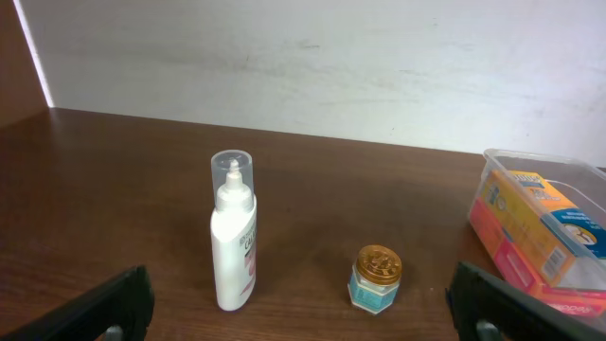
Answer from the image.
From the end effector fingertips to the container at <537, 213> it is 303 millimeters.
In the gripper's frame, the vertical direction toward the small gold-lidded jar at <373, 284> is down.
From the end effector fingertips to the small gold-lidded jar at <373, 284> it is 189 millimeters.
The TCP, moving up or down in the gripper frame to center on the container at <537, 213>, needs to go 95 millimeters down.
